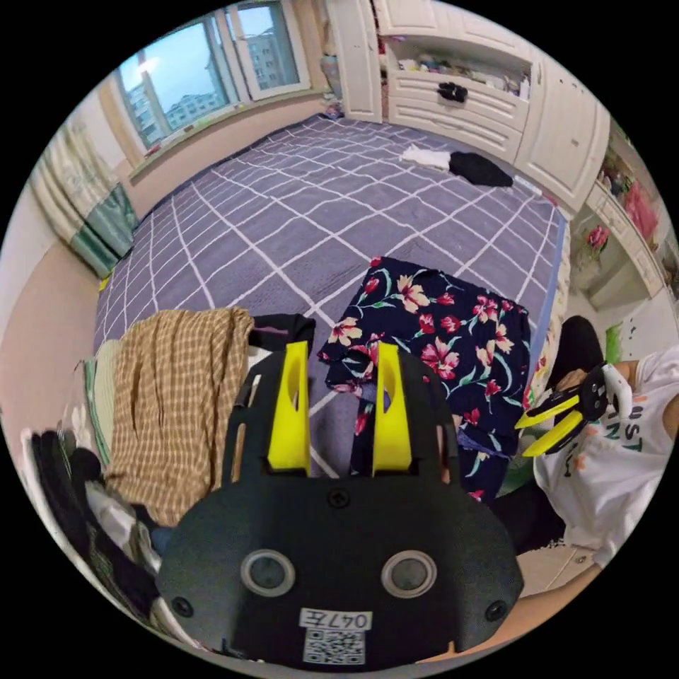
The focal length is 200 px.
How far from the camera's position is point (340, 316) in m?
0.411

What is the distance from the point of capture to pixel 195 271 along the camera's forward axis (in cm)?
52.1

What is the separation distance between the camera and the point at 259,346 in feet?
0.983

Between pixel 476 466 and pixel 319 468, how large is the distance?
0.910ft

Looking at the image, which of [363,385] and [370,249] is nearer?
[363,385]

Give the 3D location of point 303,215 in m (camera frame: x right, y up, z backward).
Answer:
(-0.124, 0.418, -0.560)

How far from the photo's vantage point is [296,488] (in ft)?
0.159

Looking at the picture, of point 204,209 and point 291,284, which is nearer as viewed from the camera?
point 291,284

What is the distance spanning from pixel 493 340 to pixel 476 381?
9.5 cm

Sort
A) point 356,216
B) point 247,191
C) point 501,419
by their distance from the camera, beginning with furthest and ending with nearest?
1. point 247,191
2. point 356,216
3. point 501,419

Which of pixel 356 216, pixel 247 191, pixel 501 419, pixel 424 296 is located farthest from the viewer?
pixel 247 191

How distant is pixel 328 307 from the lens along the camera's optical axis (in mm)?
422

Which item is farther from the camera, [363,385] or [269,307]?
[269,307]

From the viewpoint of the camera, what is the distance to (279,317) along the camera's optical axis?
0.386 meters

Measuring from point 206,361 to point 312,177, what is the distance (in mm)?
879

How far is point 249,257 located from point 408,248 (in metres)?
0.443

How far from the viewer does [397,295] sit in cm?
40.2

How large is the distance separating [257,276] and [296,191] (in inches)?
17.99

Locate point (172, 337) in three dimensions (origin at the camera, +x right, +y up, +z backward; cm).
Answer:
(-24.1, 1.1, -22.2)

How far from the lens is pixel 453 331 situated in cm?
35.9

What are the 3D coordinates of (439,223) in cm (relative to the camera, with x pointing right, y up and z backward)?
(30.7, 37.7, -51.1)

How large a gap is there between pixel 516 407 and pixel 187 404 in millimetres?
512

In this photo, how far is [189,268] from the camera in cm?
53.4
